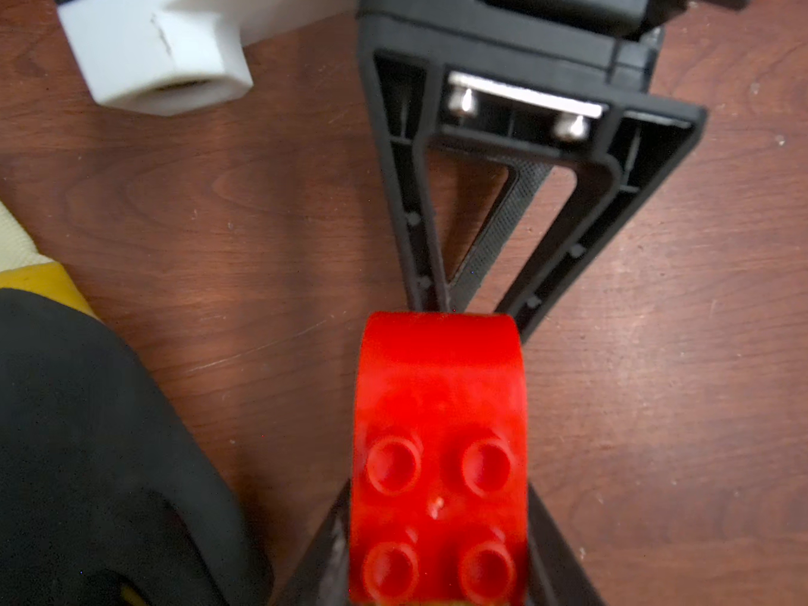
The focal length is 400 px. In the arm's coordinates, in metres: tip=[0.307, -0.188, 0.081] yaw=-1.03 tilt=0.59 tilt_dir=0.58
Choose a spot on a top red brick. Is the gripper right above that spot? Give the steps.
Top red brick: at (437, 417)
Where the gripper would land: (440, 486)
Error right in the picture ≈ 0.000 m
Error up in the picture ≈ 0.021 m
Picture right, in the arm's axes = (cos(yaw), sin(yaw)) = (cos(-1.03), sin(-1.03)) = (0.515, -0.857)
Picture up, in the arm's axes = (-sin(yaw), cos(yaw)) = (0.857, 0.515)
Move = error right * picture right + error up * picture up = 0.000 * (0.515, -0.857) + 0.021 * (0.857, 0.515) = (0.018, 0.011) m
New position = tip + move = (0.307, -0.188) + (0.018, 0.011) = (0.325, -0.177) m
Distance to move = sqrt(0.018^2 + 0.011^2) = 0.021 m
Lined up (within 0.02 m)? 0.021 >= 0.02, so no
